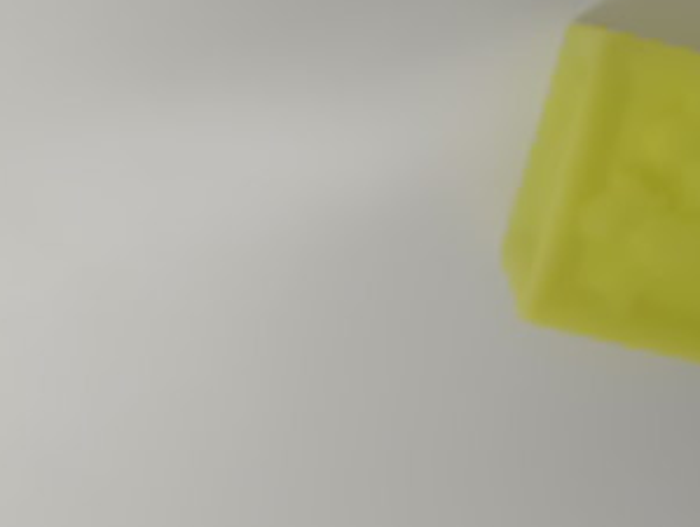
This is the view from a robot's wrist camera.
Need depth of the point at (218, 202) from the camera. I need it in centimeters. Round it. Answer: 28 centimeters.
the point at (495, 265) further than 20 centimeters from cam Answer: Yes.
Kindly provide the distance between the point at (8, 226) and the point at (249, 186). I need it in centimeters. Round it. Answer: 6 centimeters.
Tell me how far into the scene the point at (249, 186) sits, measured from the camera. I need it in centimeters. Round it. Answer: 28 centimeters.
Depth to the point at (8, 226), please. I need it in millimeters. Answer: 284 millimeters.
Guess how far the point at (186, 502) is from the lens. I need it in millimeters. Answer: 298 millimeters.
